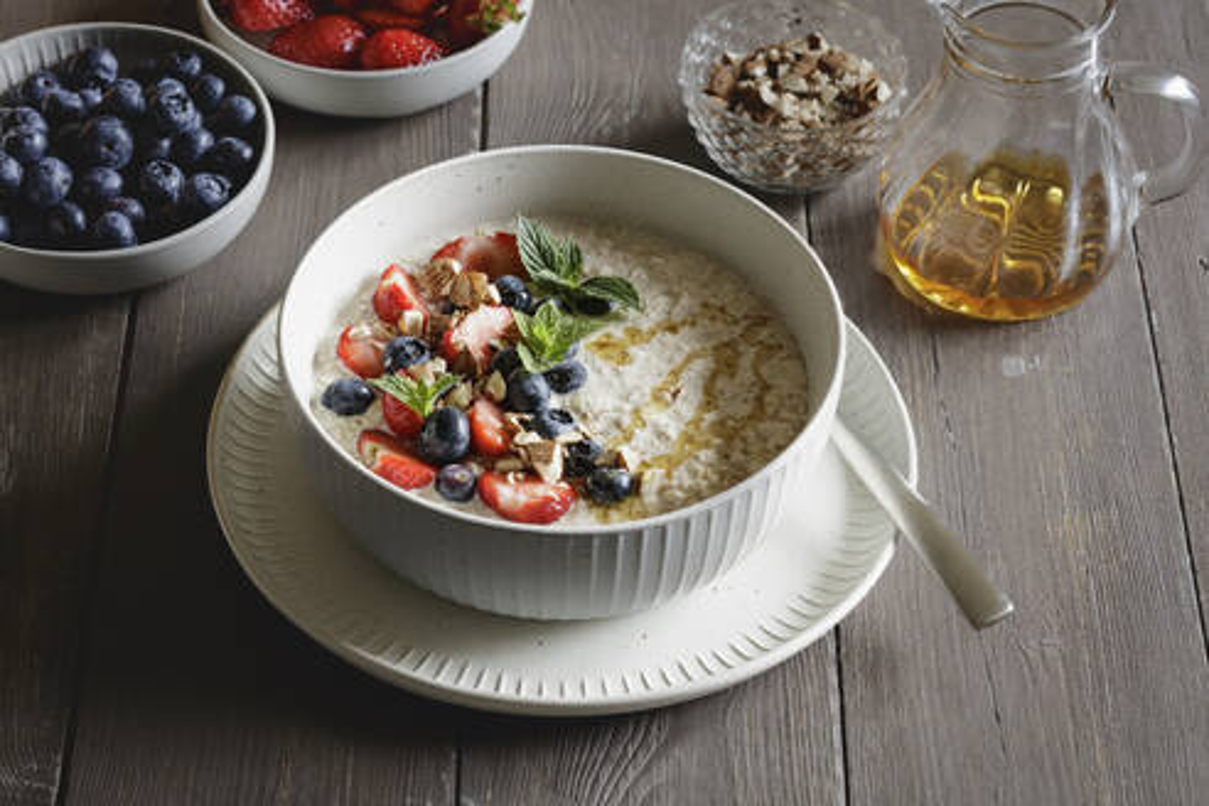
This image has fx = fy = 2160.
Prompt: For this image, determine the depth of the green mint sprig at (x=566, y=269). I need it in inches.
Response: About 25.6 in

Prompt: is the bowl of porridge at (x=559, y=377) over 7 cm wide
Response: Yep

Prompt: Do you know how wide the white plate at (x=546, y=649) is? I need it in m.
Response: About 0.179 m

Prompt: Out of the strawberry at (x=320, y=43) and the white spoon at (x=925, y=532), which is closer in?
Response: The white spoon

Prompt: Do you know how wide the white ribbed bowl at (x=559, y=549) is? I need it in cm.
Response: About 15.8 cm

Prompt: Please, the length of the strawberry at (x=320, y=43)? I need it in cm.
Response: About 3.4 cm

